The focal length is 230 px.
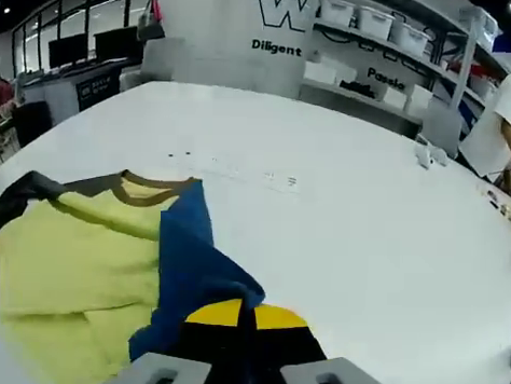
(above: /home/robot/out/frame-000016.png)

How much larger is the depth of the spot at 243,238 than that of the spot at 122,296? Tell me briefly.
The spot at 243,238 is 4 in farther back.

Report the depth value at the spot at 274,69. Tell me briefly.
88 in or so.

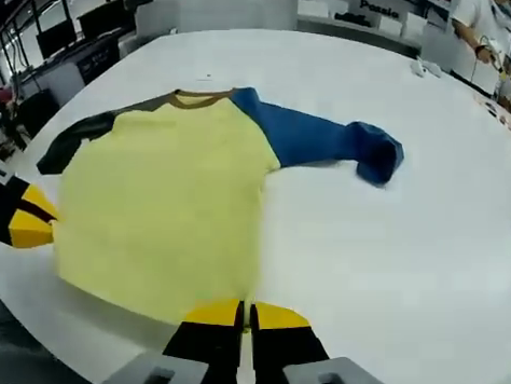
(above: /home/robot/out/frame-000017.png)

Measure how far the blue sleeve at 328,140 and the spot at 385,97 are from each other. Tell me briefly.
Estimated: 11 in.

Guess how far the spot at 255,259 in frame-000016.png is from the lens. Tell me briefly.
Around 10 in.

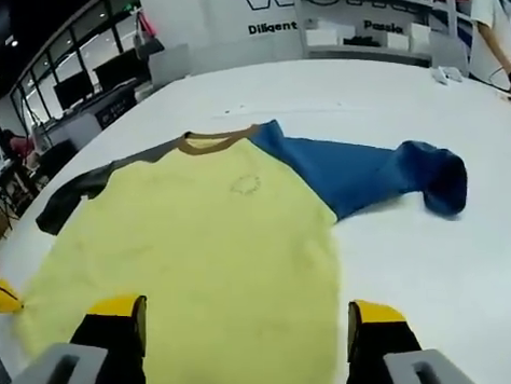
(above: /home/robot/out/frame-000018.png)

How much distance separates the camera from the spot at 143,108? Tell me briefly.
Depth: 27 in.

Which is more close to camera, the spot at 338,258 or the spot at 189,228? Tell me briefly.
the spot at 338,258

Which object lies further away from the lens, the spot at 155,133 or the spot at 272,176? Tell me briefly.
The spot at 155,133 is more distant.

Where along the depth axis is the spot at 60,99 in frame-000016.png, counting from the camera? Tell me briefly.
Approximately 55 in.

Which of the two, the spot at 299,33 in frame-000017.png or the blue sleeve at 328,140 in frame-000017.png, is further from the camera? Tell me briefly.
The more distant is the spot at 299,33 in frame-000017.png.

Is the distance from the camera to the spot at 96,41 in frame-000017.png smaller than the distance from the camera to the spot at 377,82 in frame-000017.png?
no

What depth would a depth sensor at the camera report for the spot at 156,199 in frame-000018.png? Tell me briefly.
The spot at 156,199 in frame-000018.png sits about 10 in away.

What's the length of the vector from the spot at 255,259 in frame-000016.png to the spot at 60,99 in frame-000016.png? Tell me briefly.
My estimate is 92 in.

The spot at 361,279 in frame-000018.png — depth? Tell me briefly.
It's roughly 6 in from the lens.

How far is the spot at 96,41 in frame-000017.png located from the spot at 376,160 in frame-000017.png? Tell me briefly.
Around 96 in.

